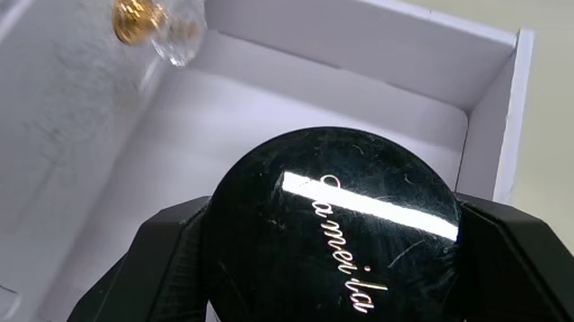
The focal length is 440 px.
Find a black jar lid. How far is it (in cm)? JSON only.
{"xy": [331, 256], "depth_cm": 7.5}
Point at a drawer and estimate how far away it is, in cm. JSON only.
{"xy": [34, 120], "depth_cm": 8.9}
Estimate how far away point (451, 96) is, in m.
0.18
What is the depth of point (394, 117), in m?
0.18
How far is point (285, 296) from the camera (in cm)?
7.3
